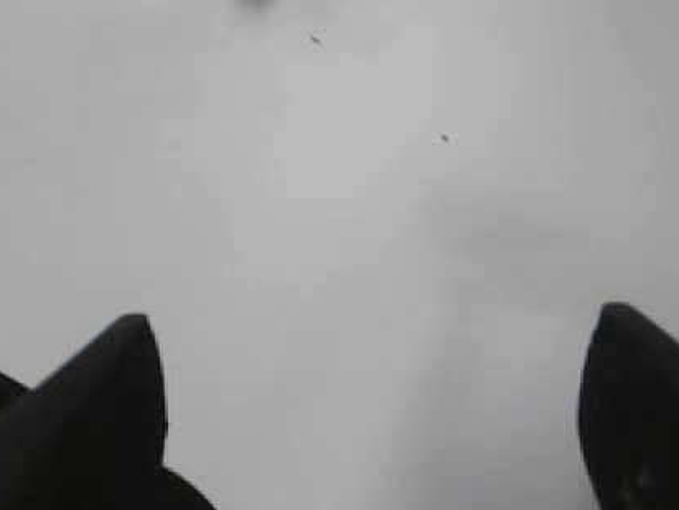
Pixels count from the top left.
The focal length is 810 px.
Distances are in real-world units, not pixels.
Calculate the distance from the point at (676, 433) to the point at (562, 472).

6.3 inches

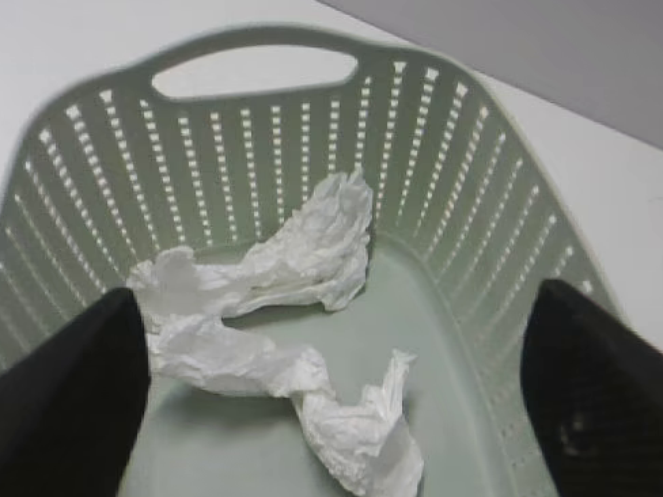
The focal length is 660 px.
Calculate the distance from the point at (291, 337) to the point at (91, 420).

5.8 inches

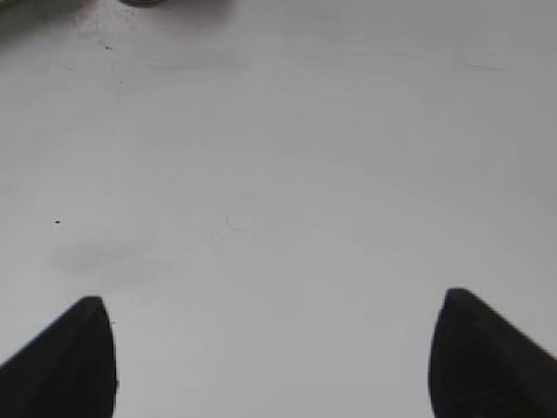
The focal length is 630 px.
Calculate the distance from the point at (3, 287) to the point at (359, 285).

7.3 inches

